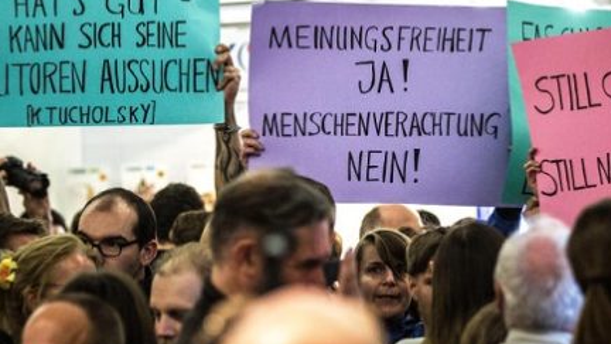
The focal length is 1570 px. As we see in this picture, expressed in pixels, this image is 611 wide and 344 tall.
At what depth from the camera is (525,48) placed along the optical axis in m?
5.31

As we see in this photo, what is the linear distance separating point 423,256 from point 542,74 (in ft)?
2.72

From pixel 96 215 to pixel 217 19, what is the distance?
3.34 feet

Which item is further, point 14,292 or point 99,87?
point 99,87

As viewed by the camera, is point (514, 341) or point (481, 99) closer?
point (514, 341)

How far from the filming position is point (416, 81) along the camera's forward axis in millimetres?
5954

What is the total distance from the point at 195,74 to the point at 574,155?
5.21 ft

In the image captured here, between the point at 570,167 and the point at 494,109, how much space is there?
0.80 m

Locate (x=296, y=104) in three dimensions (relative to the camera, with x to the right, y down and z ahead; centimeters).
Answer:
(-3, -26, 594)

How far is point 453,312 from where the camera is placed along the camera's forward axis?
4.12 m

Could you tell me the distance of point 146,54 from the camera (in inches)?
239

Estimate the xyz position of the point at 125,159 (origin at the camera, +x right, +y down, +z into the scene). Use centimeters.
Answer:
(-138, -10, 1212)

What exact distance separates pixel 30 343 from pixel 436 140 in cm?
261

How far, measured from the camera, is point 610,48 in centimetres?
529

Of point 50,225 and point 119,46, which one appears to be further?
point 50,225

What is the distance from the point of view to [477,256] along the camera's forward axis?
416cm

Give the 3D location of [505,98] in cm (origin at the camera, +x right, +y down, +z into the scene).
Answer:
(76, -28, 594)

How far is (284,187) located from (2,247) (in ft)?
9.46

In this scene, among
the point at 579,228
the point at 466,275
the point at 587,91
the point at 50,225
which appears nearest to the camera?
the point at 579,228

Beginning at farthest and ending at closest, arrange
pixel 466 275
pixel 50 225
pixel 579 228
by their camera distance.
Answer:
pixel 50 225, pixel 466 275, pixel 579 228

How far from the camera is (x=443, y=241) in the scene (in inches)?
166

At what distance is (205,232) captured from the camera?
4762mm

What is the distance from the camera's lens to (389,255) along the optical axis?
5595 millimetres
